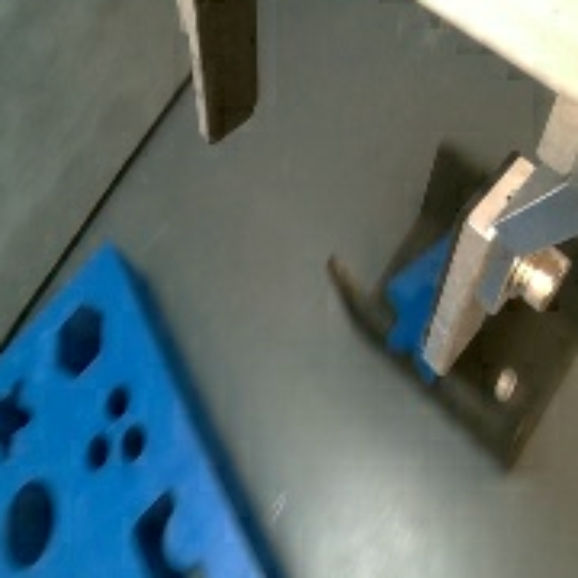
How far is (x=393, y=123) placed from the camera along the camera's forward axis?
393mm

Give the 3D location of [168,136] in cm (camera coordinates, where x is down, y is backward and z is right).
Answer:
(-10.5, -46.8, -11.1)

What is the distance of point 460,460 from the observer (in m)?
0.299

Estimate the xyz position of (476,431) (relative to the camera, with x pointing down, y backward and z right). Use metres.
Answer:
(0.059, -0.273, 0.103)

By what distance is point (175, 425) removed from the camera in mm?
313

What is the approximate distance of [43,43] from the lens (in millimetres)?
434

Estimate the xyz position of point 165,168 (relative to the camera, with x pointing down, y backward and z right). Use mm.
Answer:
(-81, -456, -111)

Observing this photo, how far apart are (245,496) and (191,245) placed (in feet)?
0.543

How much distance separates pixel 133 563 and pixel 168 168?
26.1 centimetres

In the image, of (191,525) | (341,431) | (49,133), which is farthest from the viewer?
(49,133)

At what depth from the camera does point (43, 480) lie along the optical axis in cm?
33.2

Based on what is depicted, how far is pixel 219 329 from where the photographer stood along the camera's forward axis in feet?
1.262

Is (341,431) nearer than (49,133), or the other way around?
(341,431)

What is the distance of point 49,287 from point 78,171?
0.083m

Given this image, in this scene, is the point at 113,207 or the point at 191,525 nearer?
the point at 191,525

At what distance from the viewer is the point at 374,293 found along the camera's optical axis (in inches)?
13.60

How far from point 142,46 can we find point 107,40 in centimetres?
3.0

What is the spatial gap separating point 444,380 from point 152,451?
179mm

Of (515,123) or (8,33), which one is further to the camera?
(8,33)

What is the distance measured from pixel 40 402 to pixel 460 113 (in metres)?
0.344

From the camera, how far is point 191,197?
43.6cm

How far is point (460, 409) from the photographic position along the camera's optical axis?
26.5cm

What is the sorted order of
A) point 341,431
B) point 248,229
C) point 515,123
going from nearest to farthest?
point 341,431, point 515,123, point 248,229
